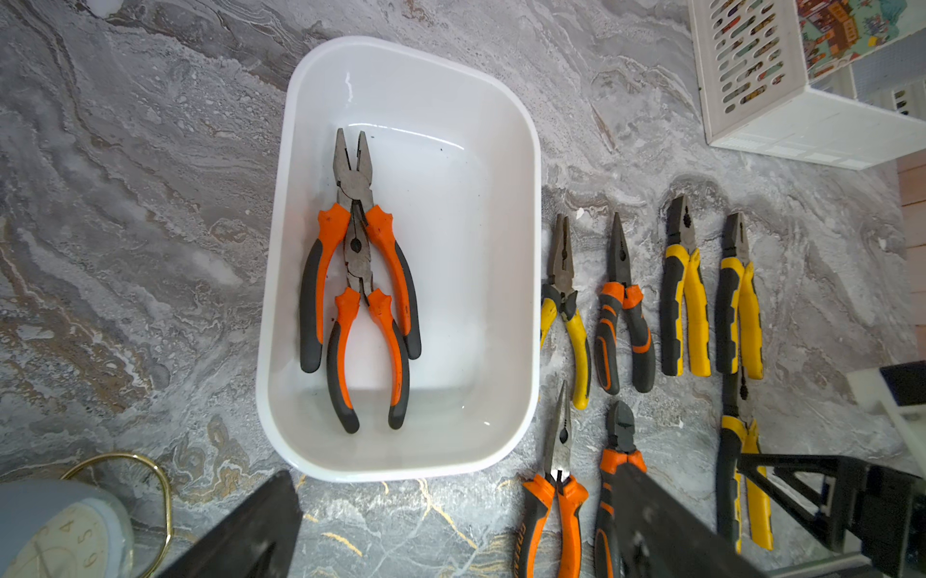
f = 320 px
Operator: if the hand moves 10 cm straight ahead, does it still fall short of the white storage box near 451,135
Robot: yes
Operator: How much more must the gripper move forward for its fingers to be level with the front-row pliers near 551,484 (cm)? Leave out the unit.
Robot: 10.3
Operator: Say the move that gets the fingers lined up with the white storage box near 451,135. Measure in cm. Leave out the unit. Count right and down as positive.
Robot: [-0.3, -7.7]
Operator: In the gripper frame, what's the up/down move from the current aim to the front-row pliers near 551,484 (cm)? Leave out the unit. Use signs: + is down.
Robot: 15.2
